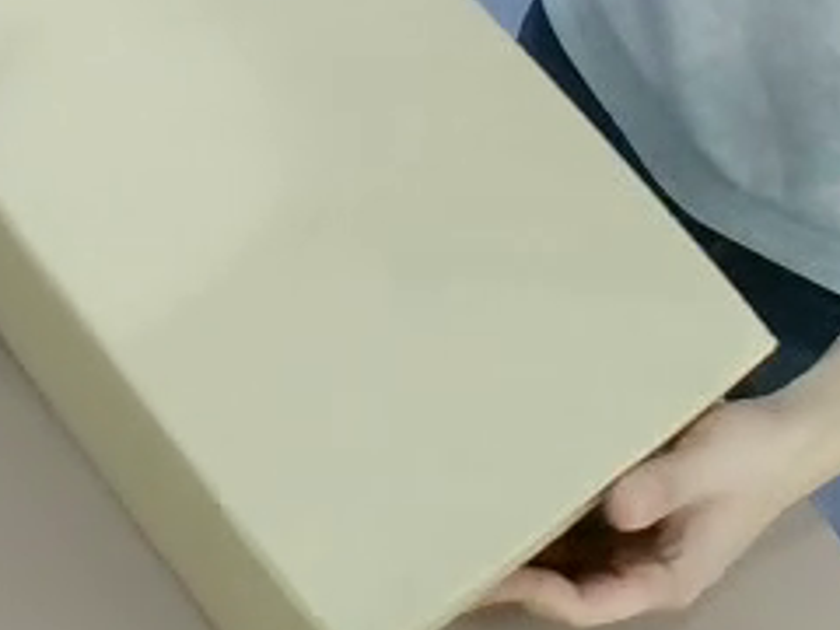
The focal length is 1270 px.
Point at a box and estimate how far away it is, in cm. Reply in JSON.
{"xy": [341, 295], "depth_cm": 44.4}
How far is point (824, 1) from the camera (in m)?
0.548
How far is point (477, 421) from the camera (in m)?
0.432
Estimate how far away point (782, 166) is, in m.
0.649
